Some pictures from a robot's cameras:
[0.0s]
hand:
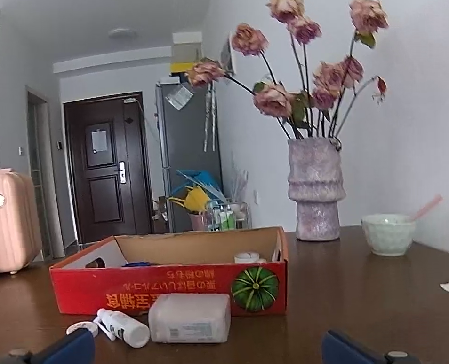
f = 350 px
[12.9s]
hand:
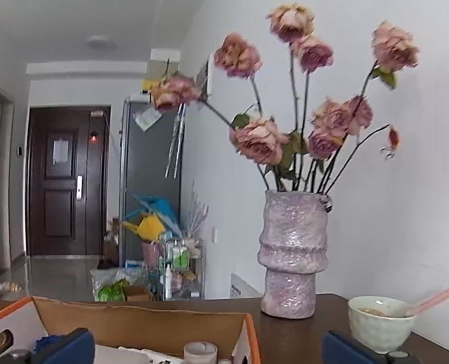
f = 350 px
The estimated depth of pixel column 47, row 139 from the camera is 4464 mm.
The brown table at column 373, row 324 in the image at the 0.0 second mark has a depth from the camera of 356 mm.
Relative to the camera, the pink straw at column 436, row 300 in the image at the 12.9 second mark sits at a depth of 432 mm.
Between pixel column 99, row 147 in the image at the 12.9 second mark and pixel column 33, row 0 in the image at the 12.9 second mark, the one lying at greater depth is pixel column 99, row 147 in the image at the 12.9 second mark.
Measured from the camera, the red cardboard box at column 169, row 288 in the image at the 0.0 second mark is 423 mm away.
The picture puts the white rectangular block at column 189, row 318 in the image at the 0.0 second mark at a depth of 346 mm.
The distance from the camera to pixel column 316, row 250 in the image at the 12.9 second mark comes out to 623 mm.
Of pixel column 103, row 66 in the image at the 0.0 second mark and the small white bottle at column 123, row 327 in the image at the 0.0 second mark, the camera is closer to the small white bottle at column 123, row 327 in the image at the 0.0 second mark.
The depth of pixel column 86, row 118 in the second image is 4639 mm.
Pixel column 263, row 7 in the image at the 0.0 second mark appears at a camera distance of 1688 mm.
